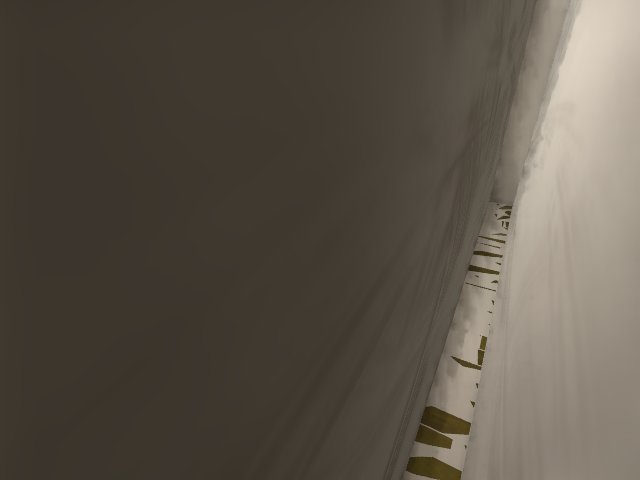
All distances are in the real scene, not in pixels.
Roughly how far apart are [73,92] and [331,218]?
0.12 m

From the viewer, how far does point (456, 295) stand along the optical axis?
139.4cm

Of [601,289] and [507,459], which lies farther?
[507,459]

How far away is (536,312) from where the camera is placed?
507mm

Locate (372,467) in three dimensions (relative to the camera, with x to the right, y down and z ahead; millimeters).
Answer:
(74, 321, 462)

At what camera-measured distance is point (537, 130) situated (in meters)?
1.72

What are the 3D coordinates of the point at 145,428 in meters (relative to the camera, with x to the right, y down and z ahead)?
(-0.050, 0.054, 0.093)

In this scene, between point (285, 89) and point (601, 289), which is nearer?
point (285, 89)

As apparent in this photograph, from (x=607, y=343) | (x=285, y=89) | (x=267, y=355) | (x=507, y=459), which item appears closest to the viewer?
(x=285, y=89)

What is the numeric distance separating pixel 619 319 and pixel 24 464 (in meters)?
0.30

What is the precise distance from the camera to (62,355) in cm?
6.9

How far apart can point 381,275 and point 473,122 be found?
45.4cm

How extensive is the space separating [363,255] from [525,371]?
0.41 meters

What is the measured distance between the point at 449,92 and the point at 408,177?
140mm

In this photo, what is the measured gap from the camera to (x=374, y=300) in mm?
275

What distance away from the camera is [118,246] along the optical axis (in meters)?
0.07

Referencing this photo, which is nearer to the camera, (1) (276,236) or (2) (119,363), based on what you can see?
(2) (119,363)

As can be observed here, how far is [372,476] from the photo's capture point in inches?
18.89

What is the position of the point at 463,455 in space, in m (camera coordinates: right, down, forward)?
(0.473, 0.711, 1.080)

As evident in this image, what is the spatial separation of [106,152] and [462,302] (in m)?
1.79

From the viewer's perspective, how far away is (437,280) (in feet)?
2.13

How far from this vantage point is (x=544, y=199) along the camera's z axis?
749mm

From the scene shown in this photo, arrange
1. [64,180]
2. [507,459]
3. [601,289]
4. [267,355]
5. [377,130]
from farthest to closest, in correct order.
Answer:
[507,459], [601,289], [377,130], [267,355], [64,180]
